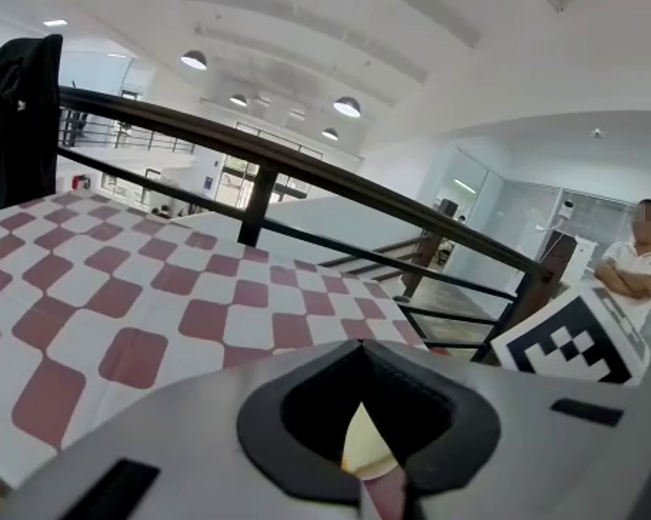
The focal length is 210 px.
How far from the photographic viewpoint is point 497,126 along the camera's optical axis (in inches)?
58.05

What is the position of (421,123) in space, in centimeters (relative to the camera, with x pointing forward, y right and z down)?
(290.8, 154.6, -226.3)

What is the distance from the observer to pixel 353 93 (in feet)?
14.485

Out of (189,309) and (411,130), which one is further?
(411,130)

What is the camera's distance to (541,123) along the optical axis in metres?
1.025

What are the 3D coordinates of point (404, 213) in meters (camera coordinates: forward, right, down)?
(0.661, 0.258, -0.152)

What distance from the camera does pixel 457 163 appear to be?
120.81 inches

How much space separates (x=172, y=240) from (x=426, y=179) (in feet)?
11.051

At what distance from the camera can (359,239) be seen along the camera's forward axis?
84.78 inches

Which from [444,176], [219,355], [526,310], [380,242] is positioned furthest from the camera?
[444,176]

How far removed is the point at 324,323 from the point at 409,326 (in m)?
0.217

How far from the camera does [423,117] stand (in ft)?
9.444

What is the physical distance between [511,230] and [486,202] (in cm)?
73.7

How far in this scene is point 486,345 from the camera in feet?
3.505

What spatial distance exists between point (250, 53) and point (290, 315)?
6.576m

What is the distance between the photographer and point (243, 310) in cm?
35.6

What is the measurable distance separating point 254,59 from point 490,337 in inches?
275.35

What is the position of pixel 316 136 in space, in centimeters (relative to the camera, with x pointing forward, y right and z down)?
(570.9, -35.4, -357.8)

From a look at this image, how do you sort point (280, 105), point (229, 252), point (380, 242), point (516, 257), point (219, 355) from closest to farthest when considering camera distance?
point (219, 355)
point (229, 252)
point (516, 257)
point (380, 242)
point (280, 105)

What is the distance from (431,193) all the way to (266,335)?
344.5 cm

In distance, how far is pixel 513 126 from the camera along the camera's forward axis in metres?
1.324

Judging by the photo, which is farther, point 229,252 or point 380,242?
point 380,242

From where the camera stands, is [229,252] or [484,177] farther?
[484,177]
